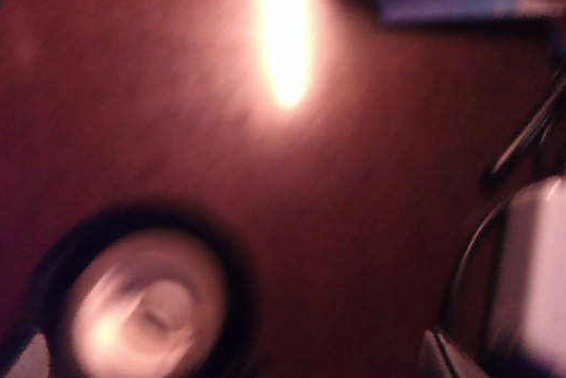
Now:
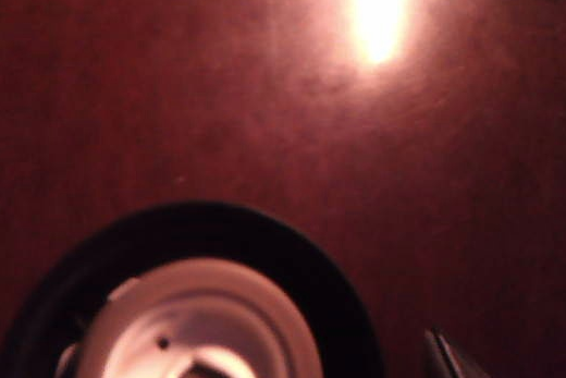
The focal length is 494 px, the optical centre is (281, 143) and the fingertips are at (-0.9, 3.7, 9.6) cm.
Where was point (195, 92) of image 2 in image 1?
[137, 132]
